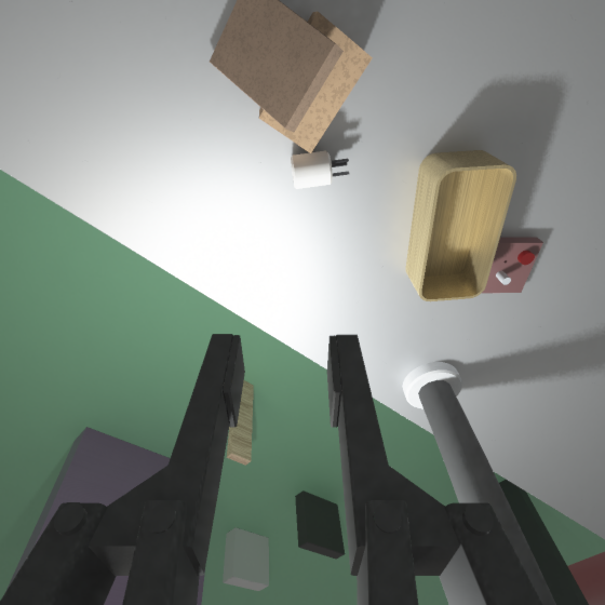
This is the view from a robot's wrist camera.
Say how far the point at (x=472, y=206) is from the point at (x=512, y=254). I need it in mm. about 85 mm
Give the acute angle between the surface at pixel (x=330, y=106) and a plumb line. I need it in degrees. about 90°
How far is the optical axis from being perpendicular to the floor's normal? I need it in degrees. about 54°
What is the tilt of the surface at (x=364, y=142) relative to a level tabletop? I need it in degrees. about 0°
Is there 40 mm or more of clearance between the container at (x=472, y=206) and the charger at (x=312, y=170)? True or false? true
